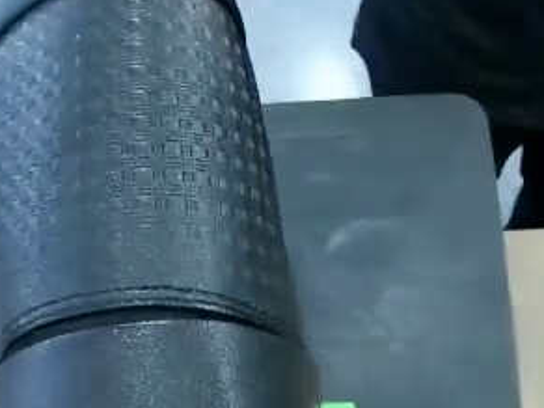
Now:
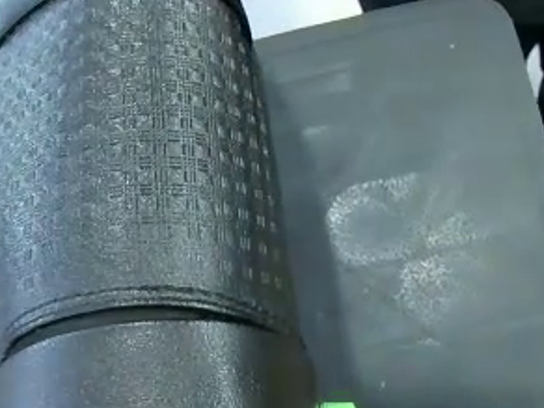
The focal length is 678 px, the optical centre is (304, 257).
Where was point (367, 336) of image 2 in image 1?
[340, 332]
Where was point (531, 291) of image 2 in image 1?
[465, 317]
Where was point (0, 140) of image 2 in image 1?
moved
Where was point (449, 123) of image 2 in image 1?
[423, 188]
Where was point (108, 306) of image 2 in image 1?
moved
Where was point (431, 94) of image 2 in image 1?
[413, 165]
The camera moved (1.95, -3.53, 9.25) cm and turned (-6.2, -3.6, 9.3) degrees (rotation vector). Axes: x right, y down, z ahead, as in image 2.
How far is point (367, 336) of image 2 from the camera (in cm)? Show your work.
In image 1: (340, 332)
Lens distortion: small
With the camera's turn undone = (340, 332) rotated by (6.2, 3.6, -9.3) degrees = (388, 249)
Disparity in y = 249 - 336 = -87 px
Pixels from centre = 249 - 257 = -8 px
Depth = (focal length * move down - pixels from centre * move ahead) / disparity = (678 * (-3.53) - (-8) * 9.25) / (-87) = (-2393.34 - (-74)) / (-87) = -2319.34 / (-87) = 26.7 cm
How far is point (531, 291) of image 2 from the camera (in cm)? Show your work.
In image 1: (465, 317)
Lens distortion: too large to triangulate
Depth by eye ≈ 26.0 cm
